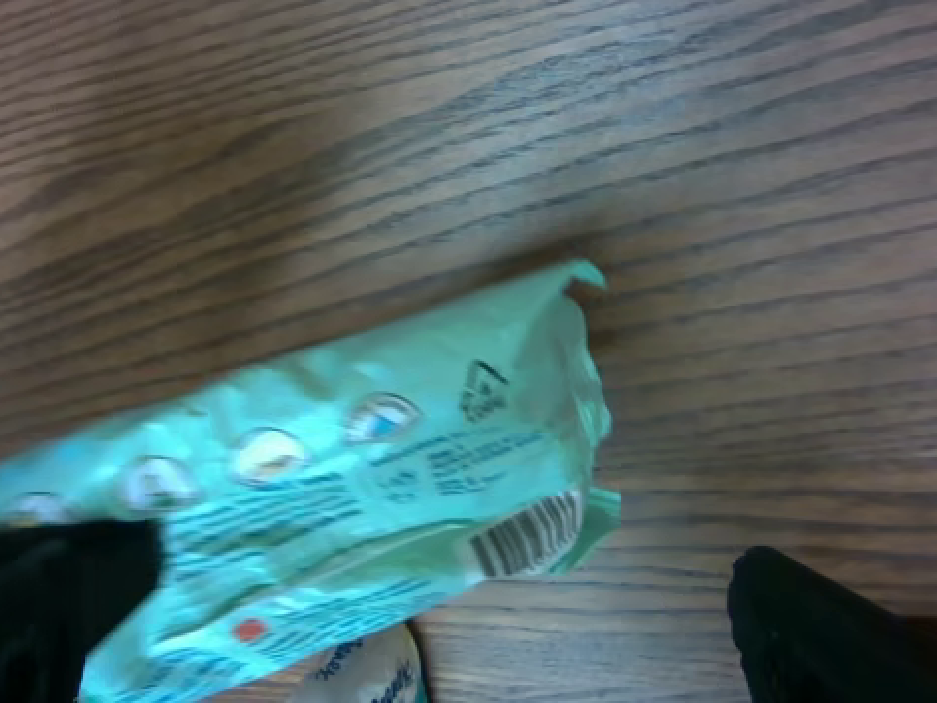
How far must I push the gripper forward so the fingertips line up with the small teal pack at pixel (358, 481)? Round it.
2 centimetres

Relative to the hand, does the small teal pack at pixel (358, 481) fall on the left or right?
Options: right | left
left

